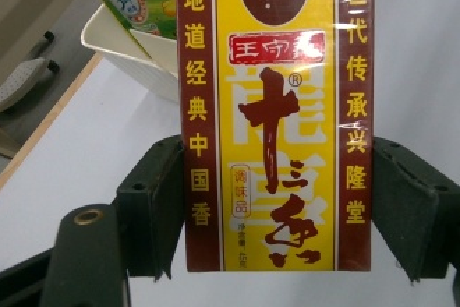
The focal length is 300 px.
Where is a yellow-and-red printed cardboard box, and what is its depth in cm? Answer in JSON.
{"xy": [276, 28], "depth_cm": 8.1}
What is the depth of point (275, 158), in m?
0.084
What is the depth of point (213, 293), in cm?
21.8
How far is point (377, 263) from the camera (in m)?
0.188
